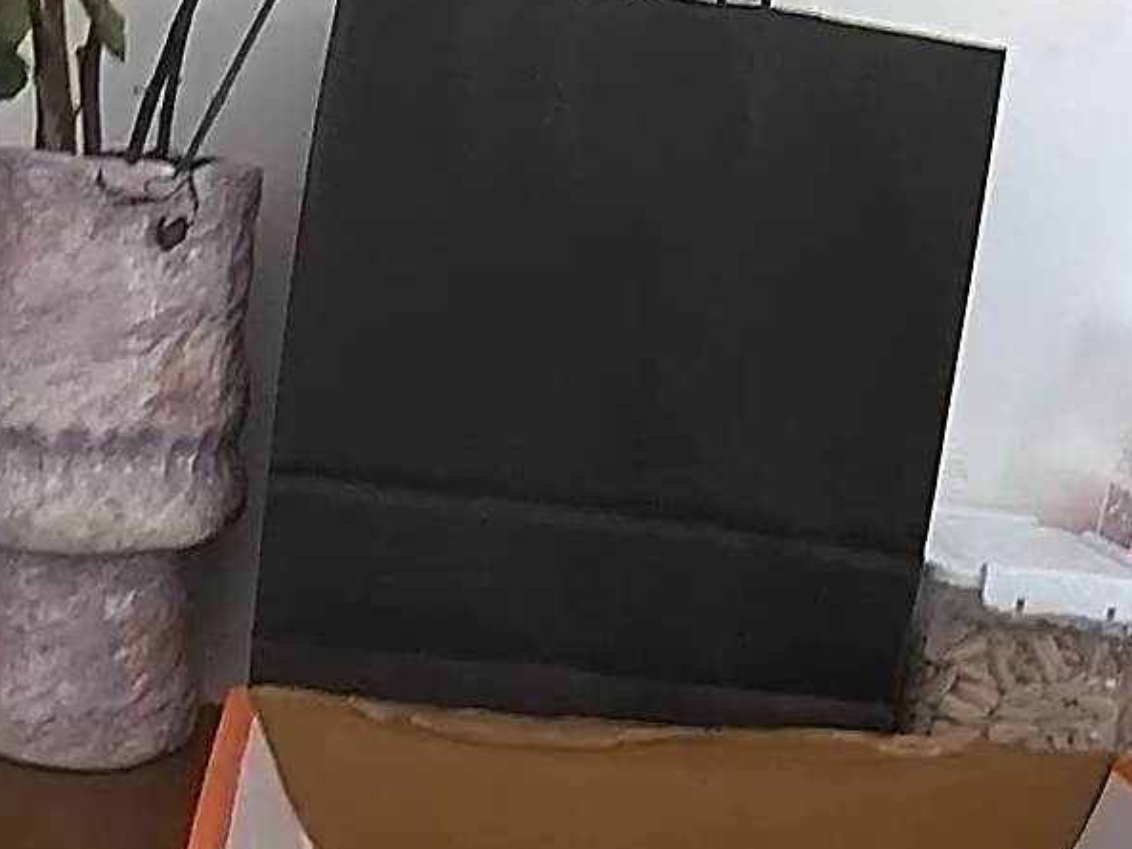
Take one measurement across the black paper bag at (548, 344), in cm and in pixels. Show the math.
Physical span ≈ 24.6 cm
Edges: (288, 308), (947, 401)
Span in the image = √((947 − 288)² + (401 − 308)²) = 666 px
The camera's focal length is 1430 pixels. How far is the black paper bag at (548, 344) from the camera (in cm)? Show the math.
Distance = focal length × physical span ÷ span in the image = 1430 × 24.6 ÷ 666 = 52.8 cm
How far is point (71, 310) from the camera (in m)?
0.468
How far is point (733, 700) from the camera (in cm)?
55.8
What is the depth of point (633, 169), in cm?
50.2
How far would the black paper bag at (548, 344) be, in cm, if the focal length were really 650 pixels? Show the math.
Distance = focal length × physical span ÷ span in the image = 650 × 24.6 ÷ 666 = 24.0 cm
